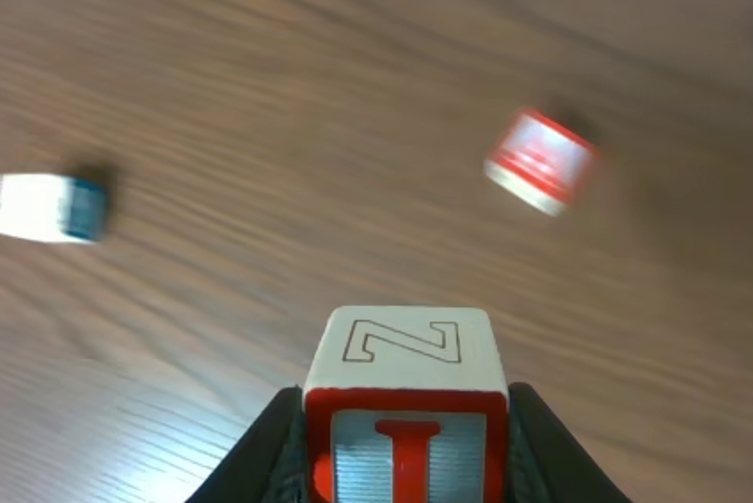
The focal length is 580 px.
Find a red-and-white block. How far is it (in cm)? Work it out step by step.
Pixel: (407, 386)
Endpoints: (306, 424), (507, 424)
Size in pixels = 507 - 306 = 201 px
True size ≈ 2.8 cm
Distance = focal length · true size / size in pixels = 580 · 2.8 / 201 = 8.1 cm
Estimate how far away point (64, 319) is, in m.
0.295
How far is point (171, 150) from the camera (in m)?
0.305
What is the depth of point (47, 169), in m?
0.311
